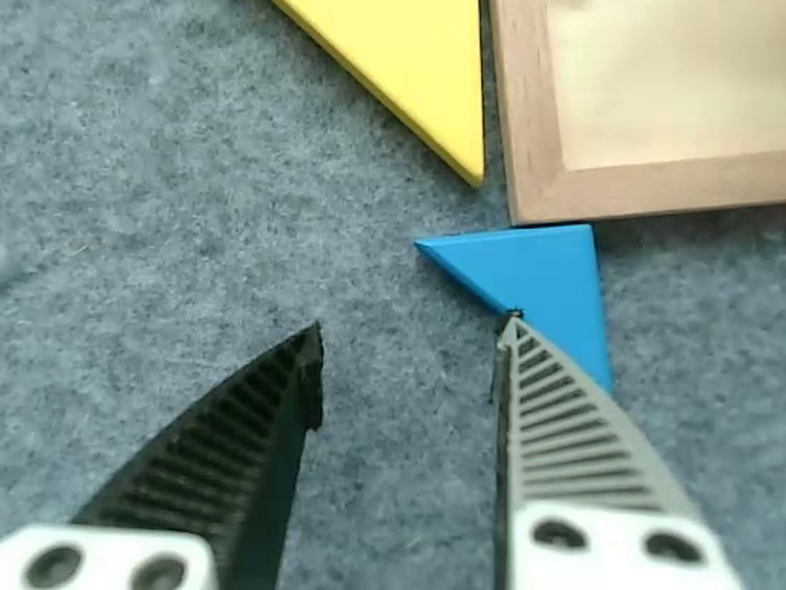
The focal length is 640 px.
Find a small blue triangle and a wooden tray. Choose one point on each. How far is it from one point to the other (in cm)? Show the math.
Small blue triangle: at (541, 271), depth: about 12.0 cm
Wooden tray: at (654, 31), depth: about 12.9 cm
Difference across the image: about 5.4 cm
Depth difference = 12.9 - 12.0 = 0.9 cm
Distance = sqrt(difference across the image^2 + depth difference^2) = sqrt(5.4^2 + 0.9^2) = 5.5 cm
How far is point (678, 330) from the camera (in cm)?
12.6
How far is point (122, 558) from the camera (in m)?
0.069
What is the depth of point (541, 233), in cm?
12.1
